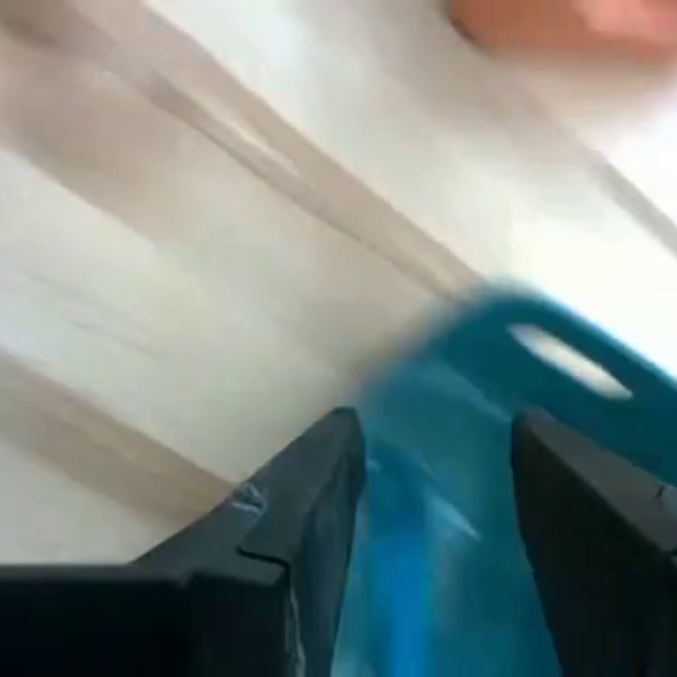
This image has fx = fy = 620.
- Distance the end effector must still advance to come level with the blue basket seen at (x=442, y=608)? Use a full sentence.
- For the fingertips to be even with the blue basket seen at (x=442, y=608), the arm must advance 4.9 cm.
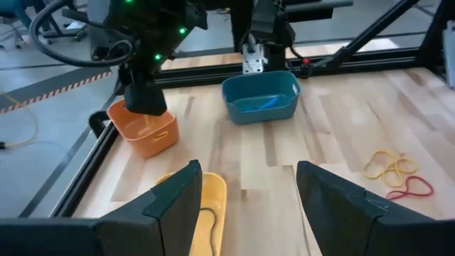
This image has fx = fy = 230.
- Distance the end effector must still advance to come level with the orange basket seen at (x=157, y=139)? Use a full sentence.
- For the fingertips to be even with the orange basket seen at (x=157, y=139), the arm must advance 29.0 cm.
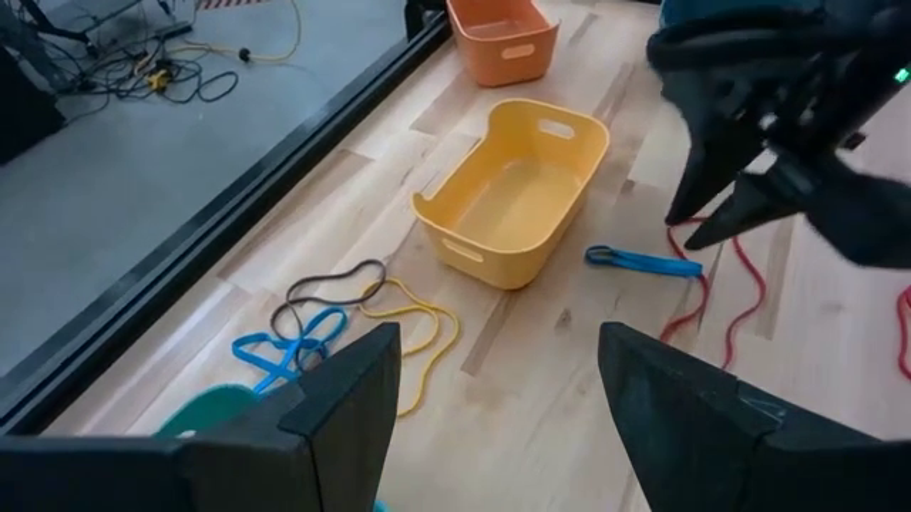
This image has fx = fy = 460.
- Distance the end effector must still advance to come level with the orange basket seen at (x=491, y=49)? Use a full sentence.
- For the fingertips to be even with the orange basket seen at (x=491, y=49), the arm must advance 40.6 cm.
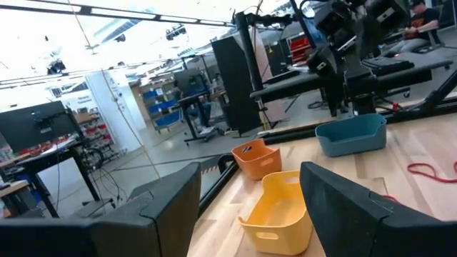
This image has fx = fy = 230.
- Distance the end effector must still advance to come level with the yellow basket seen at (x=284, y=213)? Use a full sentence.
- For the fingertips to be even with the yellow basket seen at (x=284, y=213), the arm must advance 24.4 cm.
